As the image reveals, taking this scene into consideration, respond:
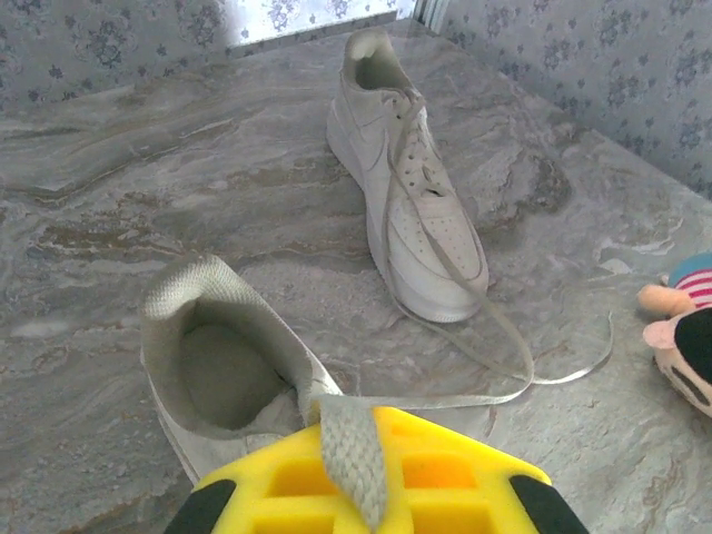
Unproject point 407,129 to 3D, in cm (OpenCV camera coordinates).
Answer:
(3.9, -11.5, 36.4)

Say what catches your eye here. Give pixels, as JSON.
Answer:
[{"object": "flat white lace", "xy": [354, 451]}, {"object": "slack lace", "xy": [523, 379]}]

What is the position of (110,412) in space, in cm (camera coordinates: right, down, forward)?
(-15.9, 9.1, 27.4)

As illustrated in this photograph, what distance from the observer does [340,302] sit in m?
0.356

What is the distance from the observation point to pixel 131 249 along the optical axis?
351mm

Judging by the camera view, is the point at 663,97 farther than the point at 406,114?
Yes

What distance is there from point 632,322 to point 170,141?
0.479 m

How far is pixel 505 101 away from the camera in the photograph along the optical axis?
0.614m

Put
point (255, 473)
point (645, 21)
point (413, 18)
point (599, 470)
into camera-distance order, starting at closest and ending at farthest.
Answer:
point (255, 473)
point (599, 470)
point (645, 21)
point (413, 18)

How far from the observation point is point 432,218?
1.117 feet

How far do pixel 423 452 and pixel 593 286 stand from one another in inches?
16.11

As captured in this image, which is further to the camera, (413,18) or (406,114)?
(413,18)

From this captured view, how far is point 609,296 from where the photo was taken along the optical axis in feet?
1.360

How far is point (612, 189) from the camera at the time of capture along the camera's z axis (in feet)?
1.731

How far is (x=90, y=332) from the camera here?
0.994 ft

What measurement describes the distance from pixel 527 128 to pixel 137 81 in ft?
1.599

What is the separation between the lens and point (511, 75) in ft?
2.441

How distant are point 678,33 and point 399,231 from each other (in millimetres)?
518
